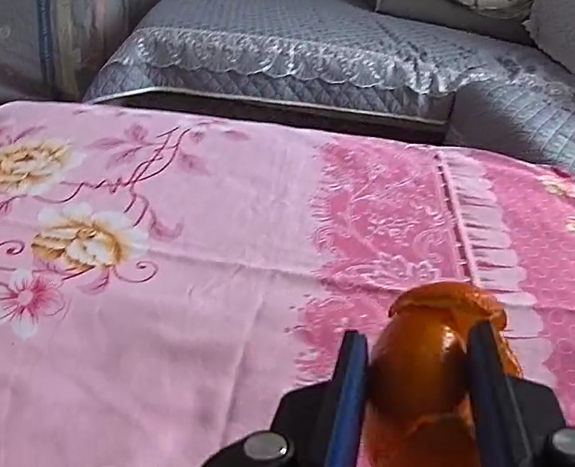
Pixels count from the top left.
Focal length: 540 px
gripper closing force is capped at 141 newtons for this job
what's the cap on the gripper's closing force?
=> 141 newtons
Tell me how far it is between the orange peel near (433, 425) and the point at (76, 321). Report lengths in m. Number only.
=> 0.293
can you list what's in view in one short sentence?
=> there's a pink floral cloth, a shiny orange thing, a black gripper and grey quilted seating at the back.
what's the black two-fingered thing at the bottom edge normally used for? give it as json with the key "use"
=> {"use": "gripping and picking up objects"}
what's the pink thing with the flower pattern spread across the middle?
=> a floral cloth cover
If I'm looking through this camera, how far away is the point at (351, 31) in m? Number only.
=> 1.569
